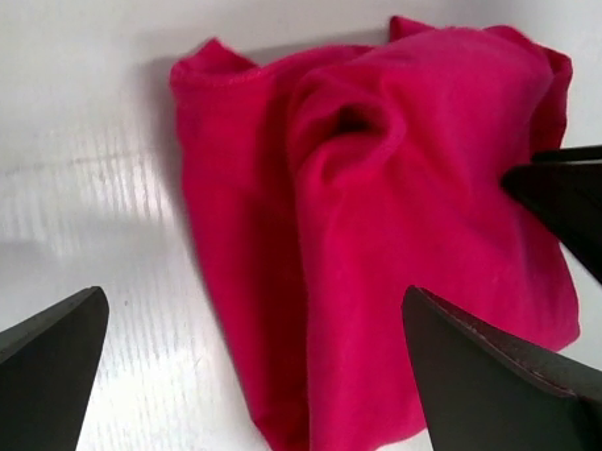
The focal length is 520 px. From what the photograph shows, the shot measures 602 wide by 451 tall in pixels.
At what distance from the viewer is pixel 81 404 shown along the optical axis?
0.124 metres

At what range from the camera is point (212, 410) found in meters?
0.232

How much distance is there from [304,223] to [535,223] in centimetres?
13.7

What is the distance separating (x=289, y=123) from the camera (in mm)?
191

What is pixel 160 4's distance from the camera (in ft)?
0.643

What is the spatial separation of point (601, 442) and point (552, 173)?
20.5cm

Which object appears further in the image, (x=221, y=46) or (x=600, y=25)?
(x=600, y=25)

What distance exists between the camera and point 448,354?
11.9 cm

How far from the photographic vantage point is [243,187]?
20.4 centimetres

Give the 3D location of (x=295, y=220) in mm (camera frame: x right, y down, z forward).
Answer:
(-4, -2, 216)

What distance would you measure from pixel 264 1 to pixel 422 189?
103 millimetres

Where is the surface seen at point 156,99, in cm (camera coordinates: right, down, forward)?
(-5.8, -4.9, 19.9)

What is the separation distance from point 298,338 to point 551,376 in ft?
0.528

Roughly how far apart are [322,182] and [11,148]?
10.9 centimetres

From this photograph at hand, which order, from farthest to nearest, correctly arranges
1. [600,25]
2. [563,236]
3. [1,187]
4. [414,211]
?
[600,25], [563,236], [414,211], [1,187]

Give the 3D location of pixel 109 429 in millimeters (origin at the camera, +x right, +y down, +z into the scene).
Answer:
(-79, 83, 203)

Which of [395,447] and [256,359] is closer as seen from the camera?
[256,359]

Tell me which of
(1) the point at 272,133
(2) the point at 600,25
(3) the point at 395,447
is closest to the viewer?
(1) the point at 272,133

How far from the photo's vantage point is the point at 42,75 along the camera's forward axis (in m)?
0.174

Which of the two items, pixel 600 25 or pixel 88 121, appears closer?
pixel 88 121

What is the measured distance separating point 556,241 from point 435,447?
188 mm

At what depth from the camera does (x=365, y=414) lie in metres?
0.223

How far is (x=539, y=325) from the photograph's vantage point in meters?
0.276
